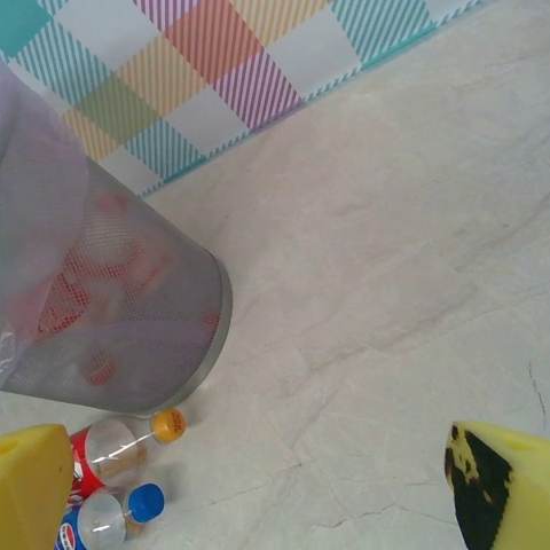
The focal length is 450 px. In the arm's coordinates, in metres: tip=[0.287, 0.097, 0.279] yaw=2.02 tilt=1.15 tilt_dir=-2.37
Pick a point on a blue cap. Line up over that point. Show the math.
Blue cap: pixel (147, 499)
Going straight down, the gripper lands at: (508, 529)
Offset right in the picture ≈ -0.285 m
Offset up in the picture ≈ 0.036 m
Picture right, in the arm's axes = (cos(yaw), sin(yaw)) = (cos(2.02), sin(2.02)) = (-0.434, 0.901)
Picture up, in the arm's axes = (-sin(yaw), cos(yaw)) = (-0.901, -0.434)
Move = offset right × picture right + offset up × picture up = -0.285 × (-0.434, 0.901) + 0.036 × (-0.901, -0.434) = (0.091, -0.272) m
New position = tip + move = (0.287, 0.097) + (0.091, -0.272) = (0.378, -0.175) m
Distance to move = √(0.091² + (-0.272)²) = 0.287 m
Already lined up (within 0.02 m)? 0.287 ≥ 0.02, so no
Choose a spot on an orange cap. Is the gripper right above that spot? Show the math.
Orange cap: pixel (170, 424)
Going straight down, the gripper lands at: (508, 529)
Offset right in the picture ≈ -0.258 m
Offset up in the picture ≈ 0.098 m
Picture right, in the arm's axes = (cos(yaw), sin(yaw)) = (cos(2.02), sin(2.02)) = (-0.434, 0.901)
Picture up, in the arm's axes = (-sin(yaw), cos(yaw)) = (-0.901, -0.434)
Move = offset right × picture right + offset up × picture up = -0.258 × (-0.434, 0.901) + 0.098 × (-0.901, -0.434) = (0.024, -0.275) m
New position = tip + move = (0.287, 0.097) + (0.024, -0.275) = (0.311, -0.178) m
Distance to move = √(0.024² + (-0.275)²) = 0.276 m
Lined up (within 0.02 m)? 0.276 ≥ 0.02, so no
